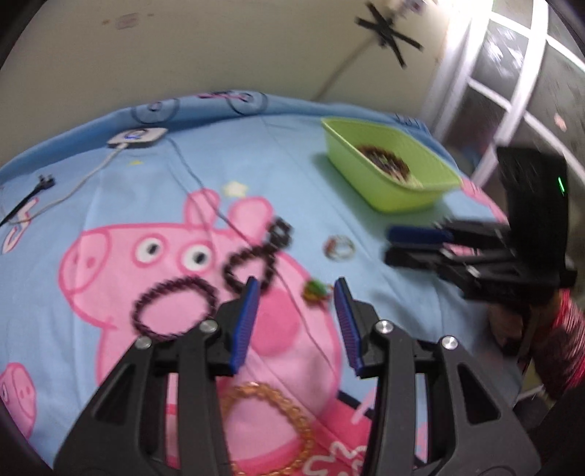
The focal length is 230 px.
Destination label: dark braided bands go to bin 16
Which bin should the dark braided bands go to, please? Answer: Bin 16
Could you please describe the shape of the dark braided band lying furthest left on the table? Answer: A curved arc
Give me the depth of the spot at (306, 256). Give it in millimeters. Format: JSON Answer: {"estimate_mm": 185}
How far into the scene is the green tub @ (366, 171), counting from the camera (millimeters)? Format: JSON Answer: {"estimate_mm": 222}
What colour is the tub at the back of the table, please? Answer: Light green
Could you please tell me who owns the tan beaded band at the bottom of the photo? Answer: I can't tell from the photo.
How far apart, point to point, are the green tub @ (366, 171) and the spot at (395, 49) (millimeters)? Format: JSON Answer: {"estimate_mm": 430}
